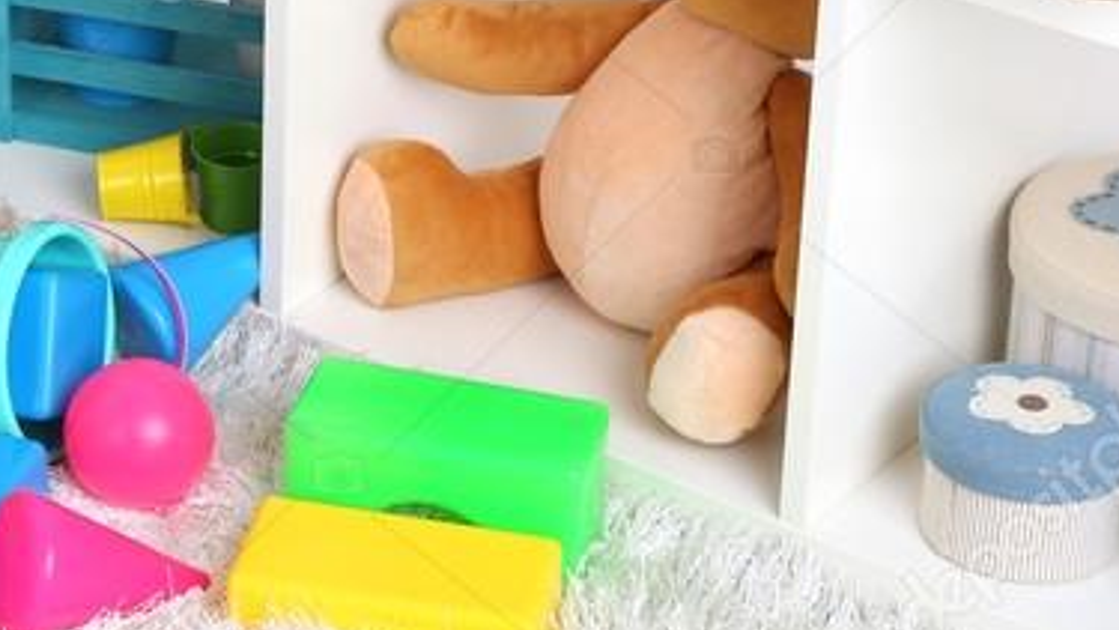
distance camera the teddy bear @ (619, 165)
~2.67 m

